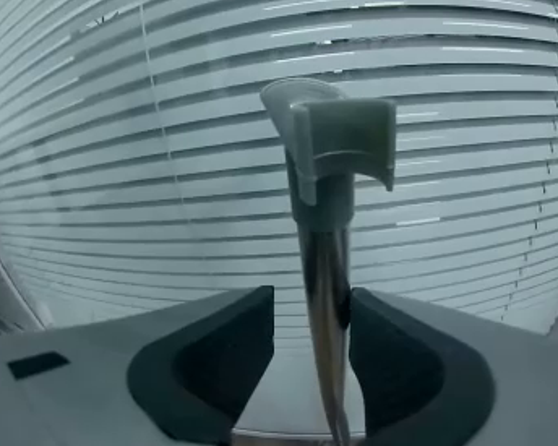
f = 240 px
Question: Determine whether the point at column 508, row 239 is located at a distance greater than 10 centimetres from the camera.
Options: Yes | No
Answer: Yes

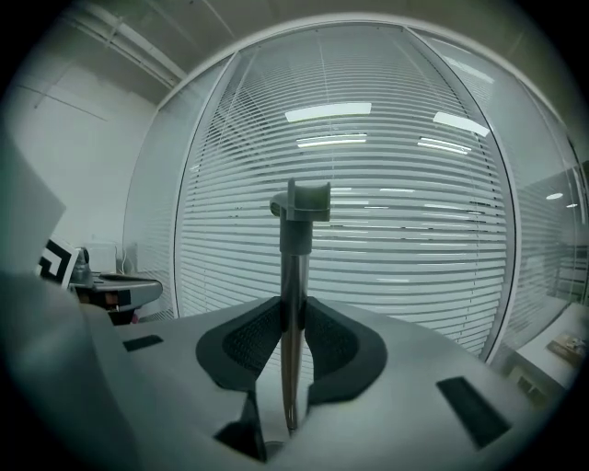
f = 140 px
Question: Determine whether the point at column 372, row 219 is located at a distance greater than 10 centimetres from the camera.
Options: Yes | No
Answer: Yes

